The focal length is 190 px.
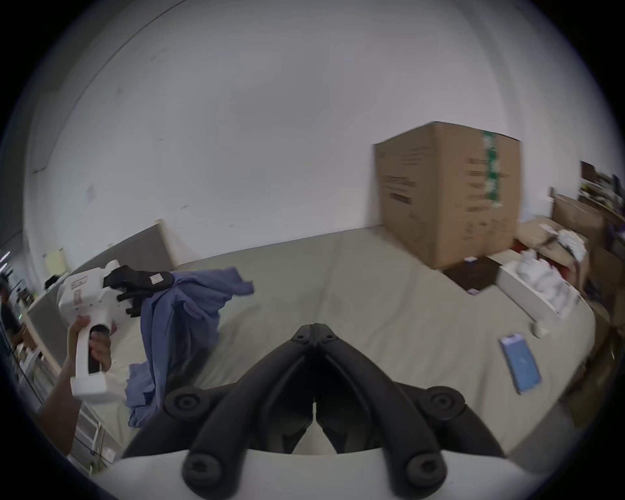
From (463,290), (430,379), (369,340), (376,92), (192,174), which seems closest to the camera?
(430,379)

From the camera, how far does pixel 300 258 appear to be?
2.838 feet

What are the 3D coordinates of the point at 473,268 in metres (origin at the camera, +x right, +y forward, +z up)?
(0.581, 0.499, -0.064)

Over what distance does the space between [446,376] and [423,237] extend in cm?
50.5

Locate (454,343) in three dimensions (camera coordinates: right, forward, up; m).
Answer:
(0.312, 0.293, -0.205)

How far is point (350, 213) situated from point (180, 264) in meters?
1.317

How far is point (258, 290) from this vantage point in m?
0.672

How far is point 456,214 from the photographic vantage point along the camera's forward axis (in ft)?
1.580

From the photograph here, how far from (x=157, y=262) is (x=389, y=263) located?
138.6 centimetres

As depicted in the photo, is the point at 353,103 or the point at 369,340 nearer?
the point at 369,340

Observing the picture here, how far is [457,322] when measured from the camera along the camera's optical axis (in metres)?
0.339

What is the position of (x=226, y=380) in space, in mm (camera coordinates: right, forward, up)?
(-196, 323, -296)

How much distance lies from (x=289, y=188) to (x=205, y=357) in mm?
926

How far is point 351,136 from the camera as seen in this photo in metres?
0.917

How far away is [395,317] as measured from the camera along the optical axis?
42.2cm

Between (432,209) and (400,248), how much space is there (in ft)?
0.898

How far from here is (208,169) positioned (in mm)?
969

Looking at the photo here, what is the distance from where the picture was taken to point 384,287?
0.547 m

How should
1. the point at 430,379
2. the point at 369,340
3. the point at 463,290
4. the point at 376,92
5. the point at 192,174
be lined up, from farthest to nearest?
the point at 192,174
the point at 376,92
the point at 463,290
the point at 369,340
the point at 430,379

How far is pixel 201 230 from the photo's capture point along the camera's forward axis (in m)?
1.120

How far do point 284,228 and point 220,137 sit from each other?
704 millimetres

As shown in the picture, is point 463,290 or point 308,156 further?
point 308,156

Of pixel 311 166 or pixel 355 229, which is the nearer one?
pixel 311 166
